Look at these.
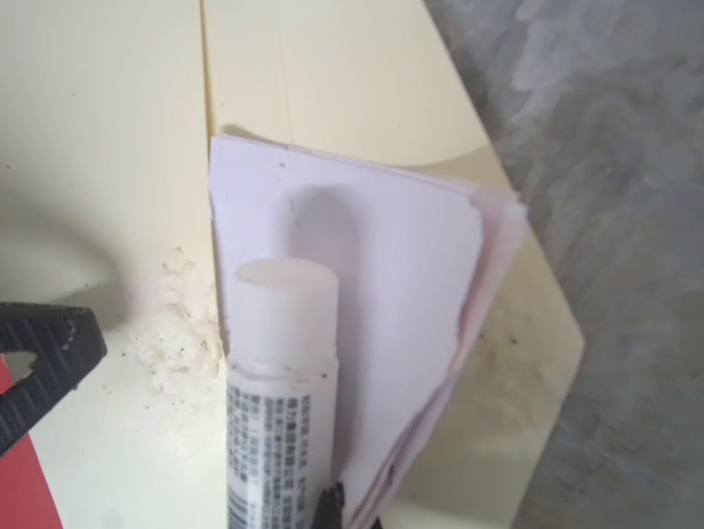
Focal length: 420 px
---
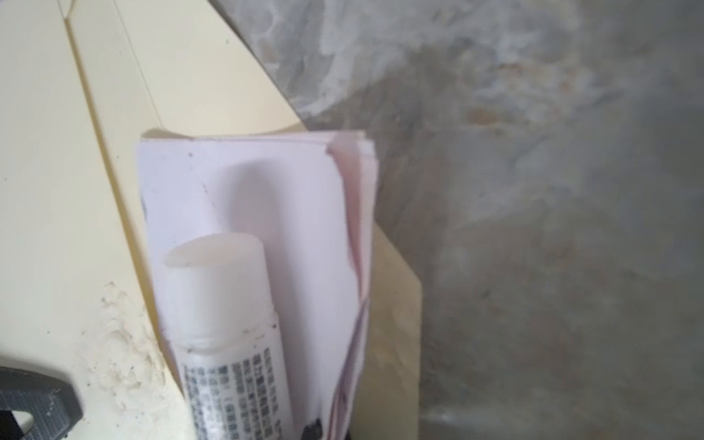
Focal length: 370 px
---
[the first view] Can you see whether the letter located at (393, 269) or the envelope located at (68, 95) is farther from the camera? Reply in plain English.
I think the envelope.

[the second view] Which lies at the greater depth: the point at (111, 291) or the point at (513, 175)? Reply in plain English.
The point at (111, 291) is further away.

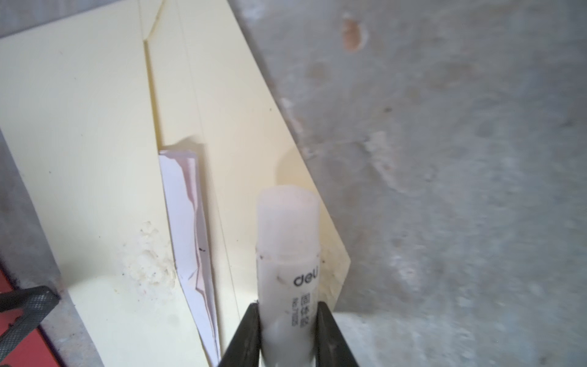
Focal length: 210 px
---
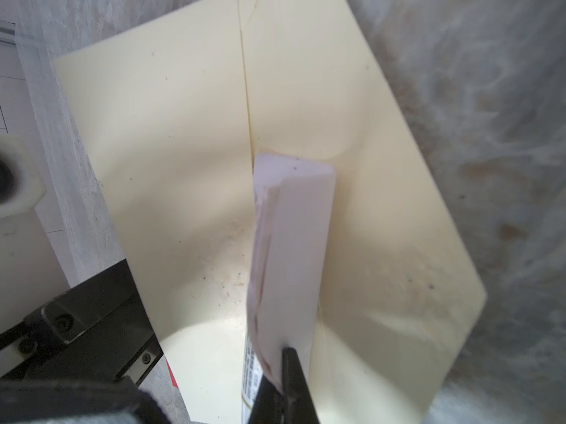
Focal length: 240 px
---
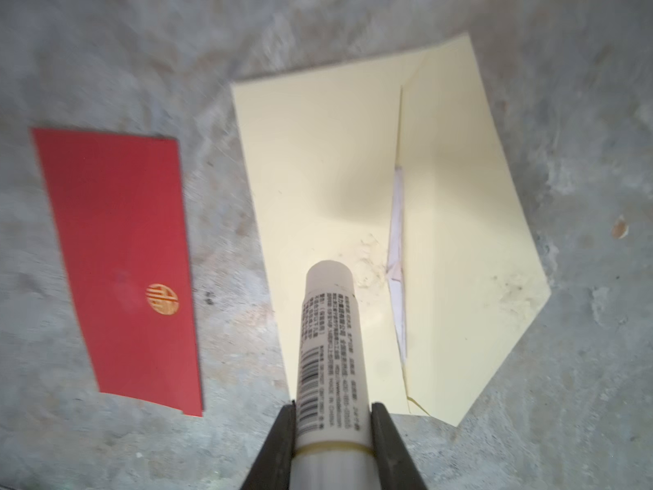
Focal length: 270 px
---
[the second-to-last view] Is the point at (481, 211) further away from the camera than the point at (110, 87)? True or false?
False.

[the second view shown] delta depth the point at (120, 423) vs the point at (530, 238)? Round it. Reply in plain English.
The point at (120, 423) is farther by 6 cm.

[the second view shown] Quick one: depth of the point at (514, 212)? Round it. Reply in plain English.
7 cm from the camera.

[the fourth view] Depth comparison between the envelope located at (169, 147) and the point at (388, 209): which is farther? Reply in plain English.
The envelope located at (169, 147) is the farther one.

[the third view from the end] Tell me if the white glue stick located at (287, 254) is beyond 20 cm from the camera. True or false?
False.

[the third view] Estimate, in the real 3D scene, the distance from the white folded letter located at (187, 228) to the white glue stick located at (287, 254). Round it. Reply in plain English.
About 6 cm apart.

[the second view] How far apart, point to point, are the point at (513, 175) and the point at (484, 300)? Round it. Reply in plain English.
About 2 cm apart.

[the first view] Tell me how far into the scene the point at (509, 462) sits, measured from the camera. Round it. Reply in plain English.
Approximately 9 cm.

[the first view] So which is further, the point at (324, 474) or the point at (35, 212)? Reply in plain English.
Farther: the point at (35, 212)

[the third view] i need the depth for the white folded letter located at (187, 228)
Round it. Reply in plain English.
It's 10 cm away.

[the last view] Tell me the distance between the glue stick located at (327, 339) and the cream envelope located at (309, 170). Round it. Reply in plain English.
That's roughly 11 cm.

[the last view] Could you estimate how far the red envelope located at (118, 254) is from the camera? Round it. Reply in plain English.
Looks like 21 cm.

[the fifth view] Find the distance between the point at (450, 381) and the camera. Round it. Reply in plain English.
Its depth is about 19 cm.

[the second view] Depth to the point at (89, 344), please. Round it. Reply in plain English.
12 cm, roughly.

